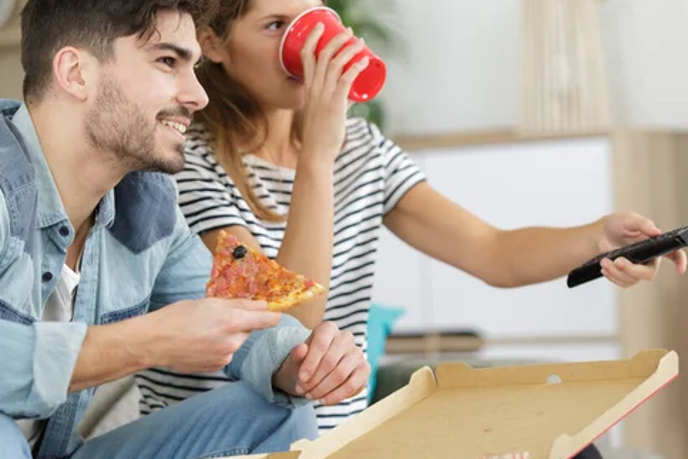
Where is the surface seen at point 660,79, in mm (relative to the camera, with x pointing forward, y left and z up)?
(3546, -834, 397)

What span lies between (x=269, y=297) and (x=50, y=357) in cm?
26

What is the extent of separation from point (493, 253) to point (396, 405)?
0.64 meters

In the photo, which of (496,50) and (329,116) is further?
(496,50)

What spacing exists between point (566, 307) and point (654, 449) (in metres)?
0.40

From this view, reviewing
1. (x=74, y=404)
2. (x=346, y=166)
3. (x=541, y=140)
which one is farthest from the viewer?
(x=541, y=140)

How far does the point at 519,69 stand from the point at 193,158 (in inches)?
66.0

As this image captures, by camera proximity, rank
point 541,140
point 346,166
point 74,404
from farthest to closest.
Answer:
point 541,140, point 346,166, point 74,404

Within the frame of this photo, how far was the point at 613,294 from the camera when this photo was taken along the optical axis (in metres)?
3.28

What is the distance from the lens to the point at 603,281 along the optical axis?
329 cm

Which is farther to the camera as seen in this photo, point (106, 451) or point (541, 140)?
point (541, 140)

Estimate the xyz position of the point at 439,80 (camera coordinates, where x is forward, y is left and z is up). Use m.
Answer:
(3.78, -0.27, 0.42)

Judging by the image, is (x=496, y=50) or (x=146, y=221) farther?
(x=496, y=50)

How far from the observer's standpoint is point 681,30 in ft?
11.5

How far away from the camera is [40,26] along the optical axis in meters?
1.61

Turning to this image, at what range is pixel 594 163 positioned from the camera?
10.8ft

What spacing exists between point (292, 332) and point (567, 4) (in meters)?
2.03

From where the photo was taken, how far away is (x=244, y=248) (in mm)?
1527

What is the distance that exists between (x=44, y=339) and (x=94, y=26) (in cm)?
44

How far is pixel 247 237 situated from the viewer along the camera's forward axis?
1.91 meters

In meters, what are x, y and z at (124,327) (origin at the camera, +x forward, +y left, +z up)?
(1.33, 0.22, -0.10)

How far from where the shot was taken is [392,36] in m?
3.77

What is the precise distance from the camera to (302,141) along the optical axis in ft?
6.43
